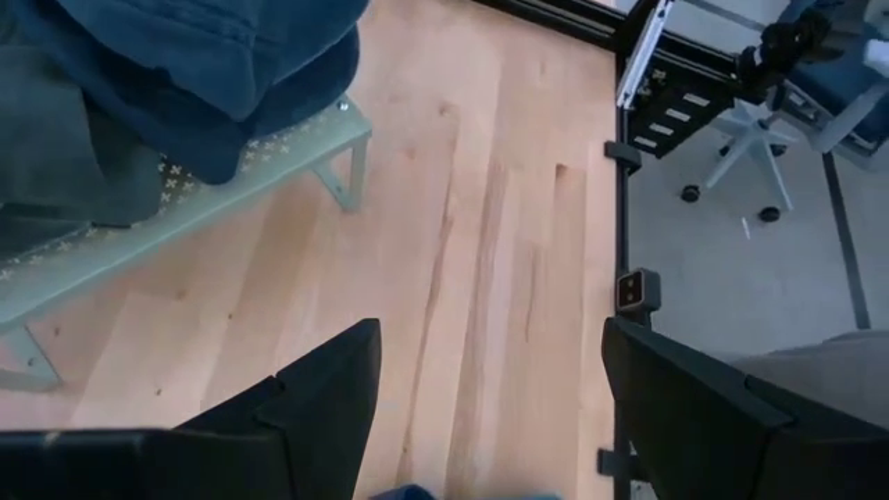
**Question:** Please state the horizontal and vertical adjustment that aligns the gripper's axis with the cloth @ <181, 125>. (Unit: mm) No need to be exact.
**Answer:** 168 mm to the left, 37 mm up

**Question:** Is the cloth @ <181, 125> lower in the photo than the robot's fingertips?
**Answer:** no

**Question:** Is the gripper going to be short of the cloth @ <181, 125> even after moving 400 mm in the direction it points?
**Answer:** no

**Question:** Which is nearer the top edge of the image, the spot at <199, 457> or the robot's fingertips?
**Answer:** the robot's fingertips

